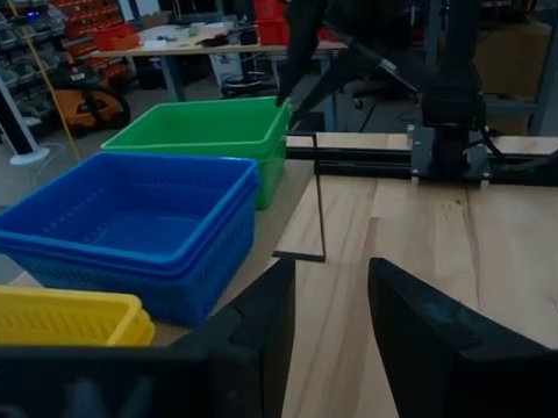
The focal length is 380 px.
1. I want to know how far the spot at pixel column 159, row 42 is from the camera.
2529 millimetres
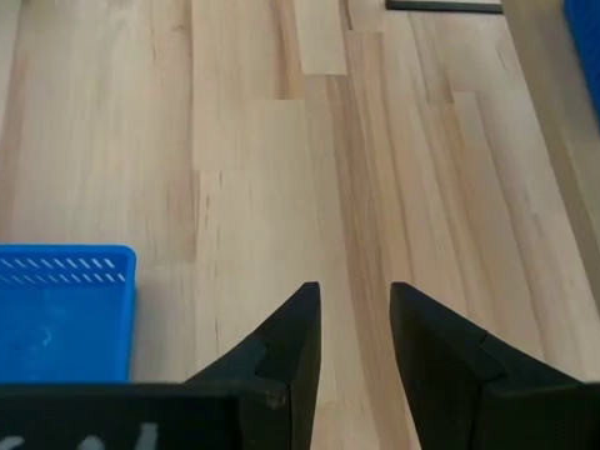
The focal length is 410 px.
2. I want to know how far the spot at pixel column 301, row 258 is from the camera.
302 millimetres
